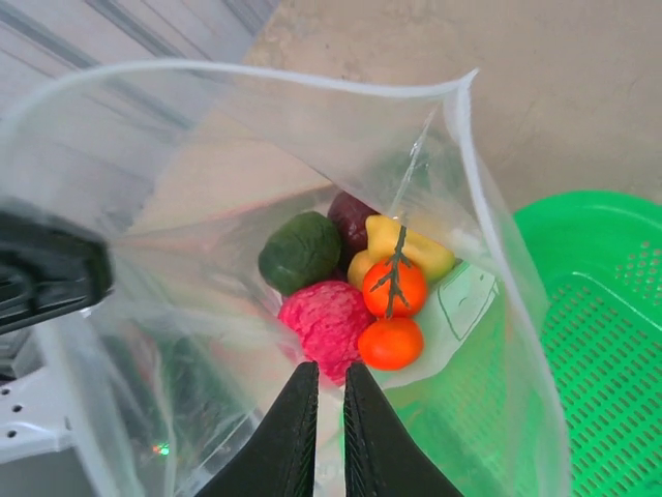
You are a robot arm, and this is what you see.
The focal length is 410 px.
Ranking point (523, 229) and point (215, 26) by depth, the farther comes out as point (215, 26).
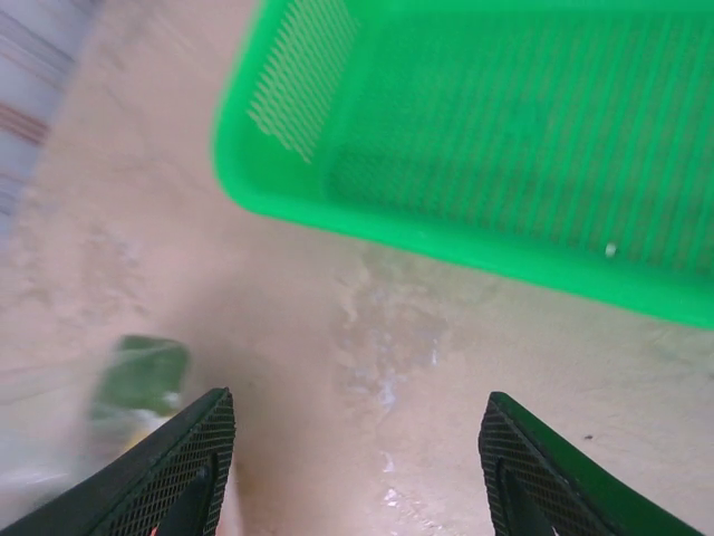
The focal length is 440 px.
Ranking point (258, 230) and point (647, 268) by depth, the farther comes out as point (258, 230).
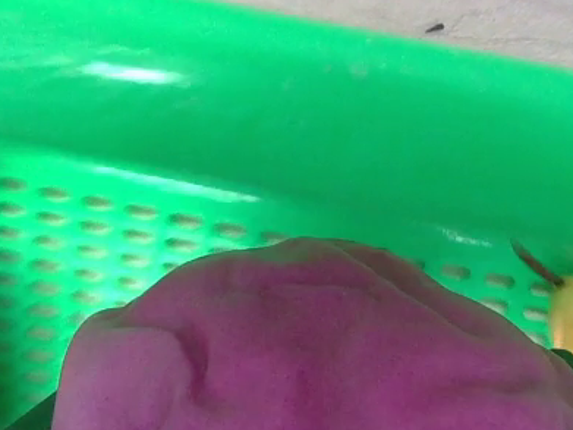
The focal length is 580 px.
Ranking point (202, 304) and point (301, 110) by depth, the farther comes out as point (301, 110).
